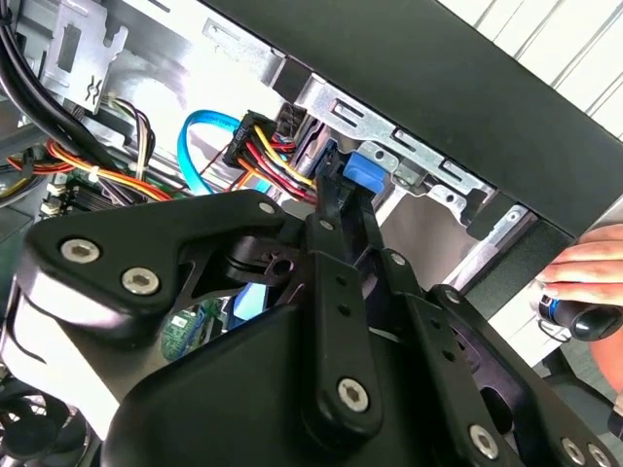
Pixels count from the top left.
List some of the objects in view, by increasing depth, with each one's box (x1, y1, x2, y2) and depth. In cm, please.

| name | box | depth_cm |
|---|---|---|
| blue flat cable | [177, 110, 240, 196] | 15.7 |
| black cooling fan | [0, 377, 89, 467] | 32.0 |
| green circuit board | [161, 299, 221, 362] | 38.9 |

